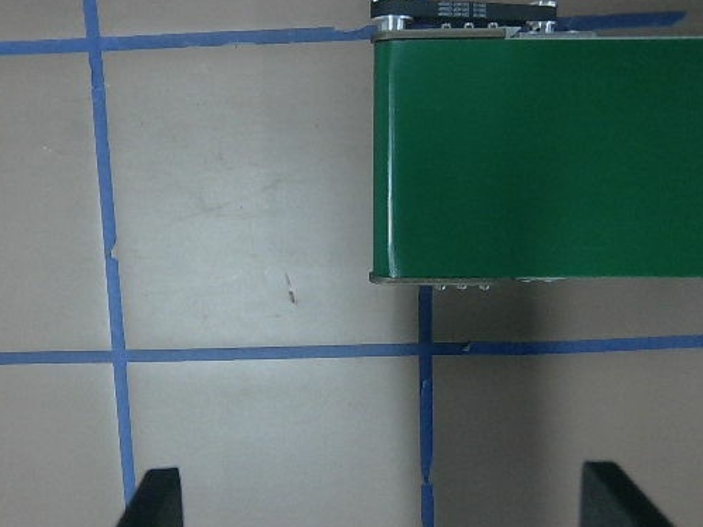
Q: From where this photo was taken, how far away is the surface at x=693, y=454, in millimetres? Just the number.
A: 528
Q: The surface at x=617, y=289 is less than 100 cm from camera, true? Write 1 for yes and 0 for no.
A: 1
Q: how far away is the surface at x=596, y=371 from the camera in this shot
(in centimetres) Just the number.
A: 51.5
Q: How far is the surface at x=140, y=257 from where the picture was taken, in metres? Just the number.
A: 0.497
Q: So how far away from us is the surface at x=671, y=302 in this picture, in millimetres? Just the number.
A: 505
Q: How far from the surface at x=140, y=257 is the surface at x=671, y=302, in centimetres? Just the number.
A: 40.5
